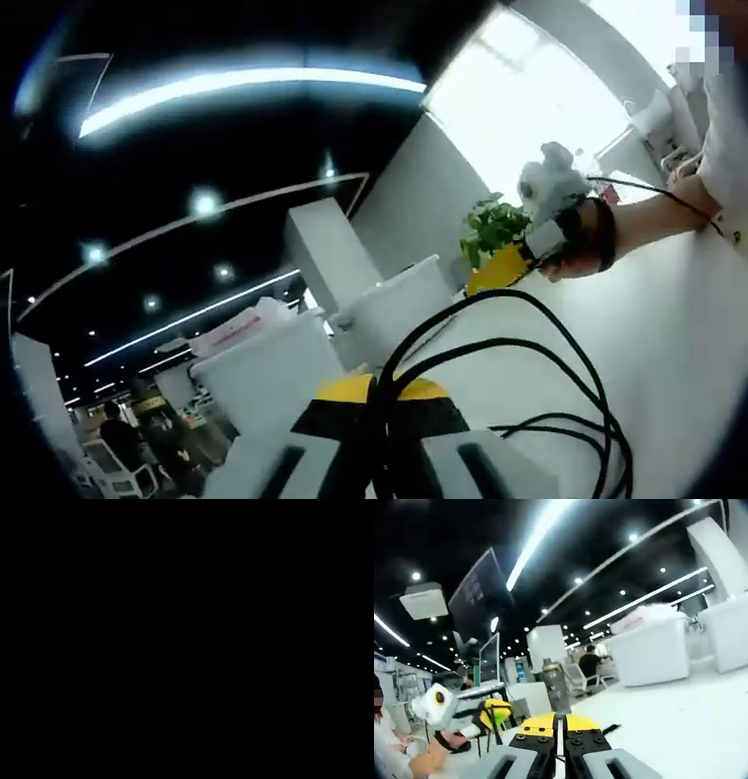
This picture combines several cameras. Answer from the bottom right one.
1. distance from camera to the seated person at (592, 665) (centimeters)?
It's 278.0 cm away.
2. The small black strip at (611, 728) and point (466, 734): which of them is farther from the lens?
The small black strip at (611, 728) is further away.
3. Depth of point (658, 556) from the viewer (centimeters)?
About 250.3 cm.
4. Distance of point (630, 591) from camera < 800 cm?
Yes.
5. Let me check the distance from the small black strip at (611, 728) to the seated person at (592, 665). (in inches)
My estimate is 100.0 in.
